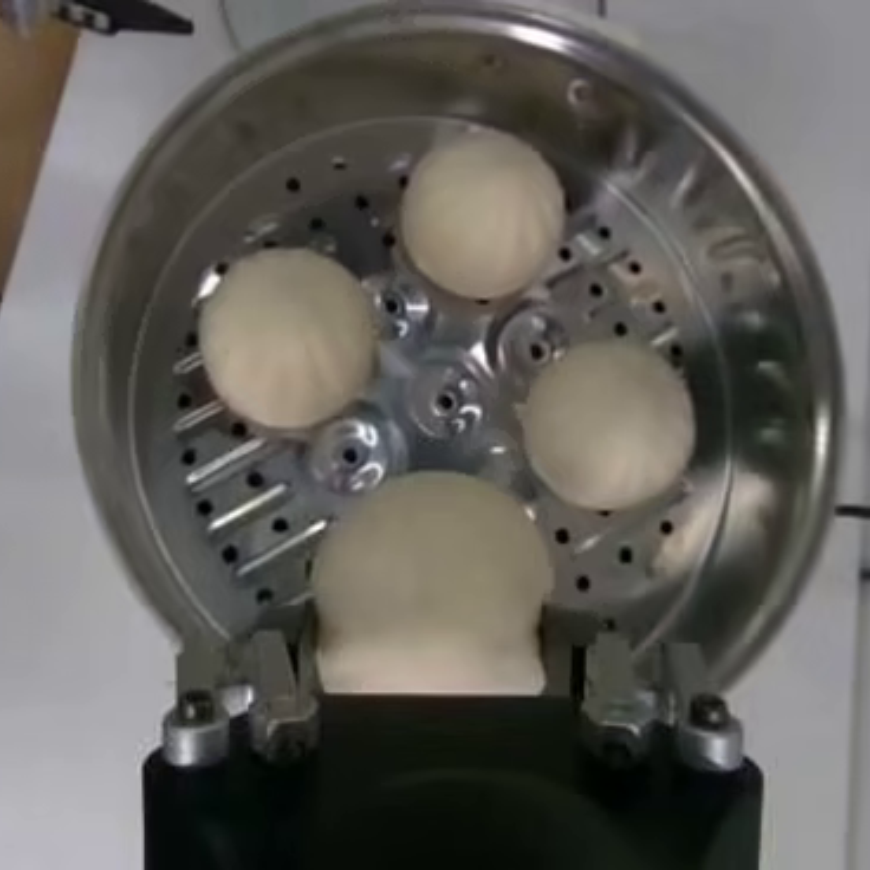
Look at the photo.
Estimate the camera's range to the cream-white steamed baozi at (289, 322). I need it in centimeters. 31.0 cm
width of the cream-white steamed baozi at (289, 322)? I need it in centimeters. 7.1 cm
